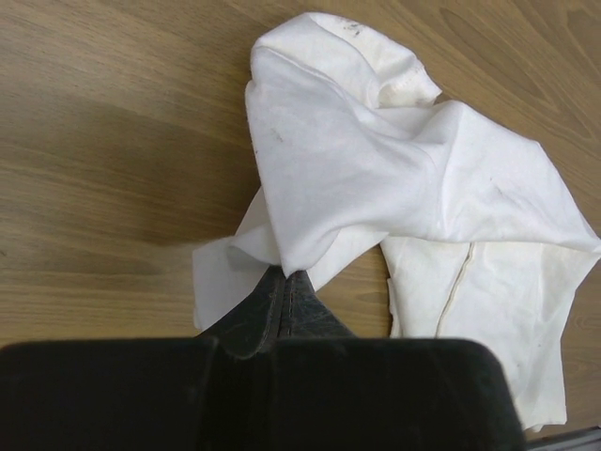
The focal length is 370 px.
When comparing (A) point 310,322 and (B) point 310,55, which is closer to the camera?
(A) point 310,322

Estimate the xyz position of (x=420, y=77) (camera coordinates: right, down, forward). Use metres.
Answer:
(0.075, -0.097, 0.232)

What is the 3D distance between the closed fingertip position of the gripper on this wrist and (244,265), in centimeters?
2.4

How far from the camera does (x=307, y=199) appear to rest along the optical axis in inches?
5.85

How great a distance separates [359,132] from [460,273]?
18.8cm

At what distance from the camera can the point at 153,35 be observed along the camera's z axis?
6.89 inches

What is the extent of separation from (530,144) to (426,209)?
137 millimetres

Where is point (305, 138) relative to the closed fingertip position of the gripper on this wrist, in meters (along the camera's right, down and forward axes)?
(0.007, -0.055, 0.006)

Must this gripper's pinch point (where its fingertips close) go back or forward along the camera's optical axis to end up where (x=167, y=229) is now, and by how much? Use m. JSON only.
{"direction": "forward", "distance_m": 0.053}

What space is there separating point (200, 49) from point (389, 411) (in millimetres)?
199

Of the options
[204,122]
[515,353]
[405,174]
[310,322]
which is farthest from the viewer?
[515,353]

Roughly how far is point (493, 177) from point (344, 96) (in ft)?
0.463

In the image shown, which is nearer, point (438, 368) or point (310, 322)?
point (438, 368)

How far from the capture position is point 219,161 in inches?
8.13

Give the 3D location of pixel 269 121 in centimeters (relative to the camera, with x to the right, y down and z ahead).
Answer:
(-1.4, -4.5, 15.2)

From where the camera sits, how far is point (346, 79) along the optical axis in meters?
0.200

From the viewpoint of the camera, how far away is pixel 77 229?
18.1 centimetres

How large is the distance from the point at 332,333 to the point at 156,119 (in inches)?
6.09

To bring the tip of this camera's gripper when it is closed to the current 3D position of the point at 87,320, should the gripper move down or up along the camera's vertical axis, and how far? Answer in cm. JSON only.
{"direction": "down", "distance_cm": 3.2}

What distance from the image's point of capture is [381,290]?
0.298 m

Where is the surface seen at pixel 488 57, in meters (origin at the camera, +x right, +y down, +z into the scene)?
(0.147, -0.137, 0.287)

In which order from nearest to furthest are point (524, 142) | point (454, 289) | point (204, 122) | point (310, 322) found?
point (310, 322) → point (204, 122) → point (524, 142) → point (454, 289)

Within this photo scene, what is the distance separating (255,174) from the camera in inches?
8.63

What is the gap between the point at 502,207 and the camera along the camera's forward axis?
264 millimetres

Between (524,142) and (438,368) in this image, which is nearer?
(438,368)

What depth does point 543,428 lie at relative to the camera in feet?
1.782

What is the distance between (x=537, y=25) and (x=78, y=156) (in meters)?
0.358
